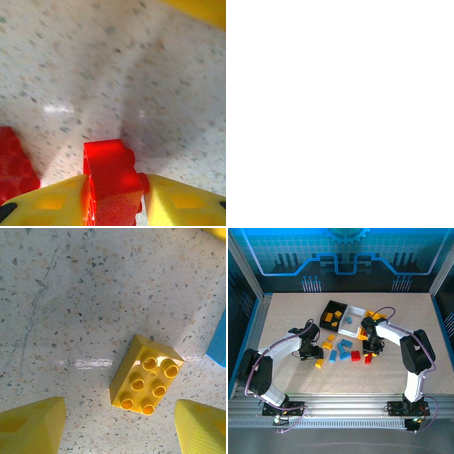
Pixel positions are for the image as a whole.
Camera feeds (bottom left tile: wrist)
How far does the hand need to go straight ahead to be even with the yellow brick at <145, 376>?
Roughly 30 mm ahead of the tips.
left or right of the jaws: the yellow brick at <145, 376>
right
